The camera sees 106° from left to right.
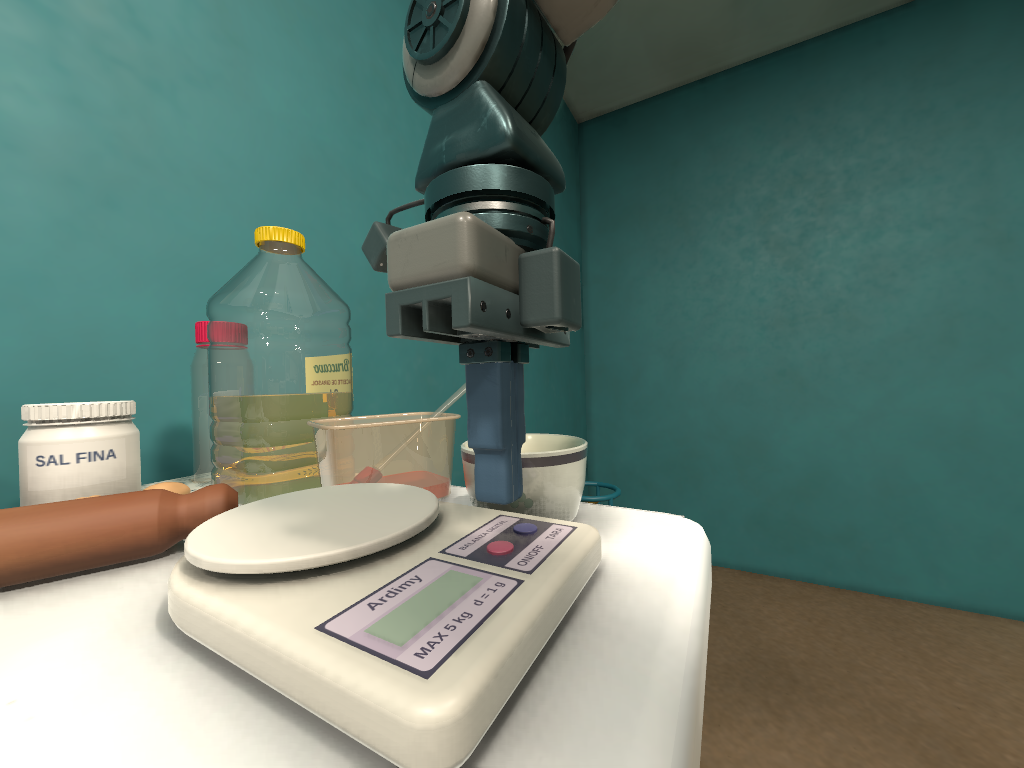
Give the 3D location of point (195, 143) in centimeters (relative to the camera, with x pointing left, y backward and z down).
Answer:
(50.6, -61.6, -38.4)

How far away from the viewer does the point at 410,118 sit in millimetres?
1048

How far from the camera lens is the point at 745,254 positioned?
1.895 meters

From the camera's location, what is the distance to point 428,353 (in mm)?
1088

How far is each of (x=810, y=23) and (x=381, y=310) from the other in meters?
2.264

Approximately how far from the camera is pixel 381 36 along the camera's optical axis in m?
0.964

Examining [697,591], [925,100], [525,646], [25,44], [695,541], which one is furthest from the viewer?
[925,100]

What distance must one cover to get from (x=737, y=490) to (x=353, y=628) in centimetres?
218.5

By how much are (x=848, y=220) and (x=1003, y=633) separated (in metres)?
1.691

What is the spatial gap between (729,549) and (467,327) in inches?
89.82

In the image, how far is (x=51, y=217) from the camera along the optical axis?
1.580ft

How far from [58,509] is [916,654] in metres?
2.159

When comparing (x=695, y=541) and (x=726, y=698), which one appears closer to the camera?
(x=695, y=541)

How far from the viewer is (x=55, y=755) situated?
0.125 m

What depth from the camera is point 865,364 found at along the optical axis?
168.4 centimetres

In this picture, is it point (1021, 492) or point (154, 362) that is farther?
point (1021, 492)

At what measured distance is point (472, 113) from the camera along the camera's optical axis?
0.179 meters

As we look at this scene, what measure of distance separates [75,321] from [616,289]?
211.1 centimetres

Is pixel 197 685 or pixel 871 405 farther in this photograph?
pixel 871 405

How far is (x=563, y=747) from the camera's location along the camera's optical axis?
12.3 cm

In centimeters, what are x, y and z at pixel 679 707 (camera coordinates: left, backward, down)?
(-6.2, -14.2, 11.9)

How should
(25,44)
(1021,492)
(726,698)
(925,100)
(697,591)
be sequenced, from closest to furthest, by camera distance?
(697,591)
(25,44)
(726,698)
(1021,492)
(925,100)

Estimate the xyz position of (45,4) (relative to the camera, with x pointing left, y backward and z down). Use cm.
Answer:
(58.3, -48.2, -47.4)
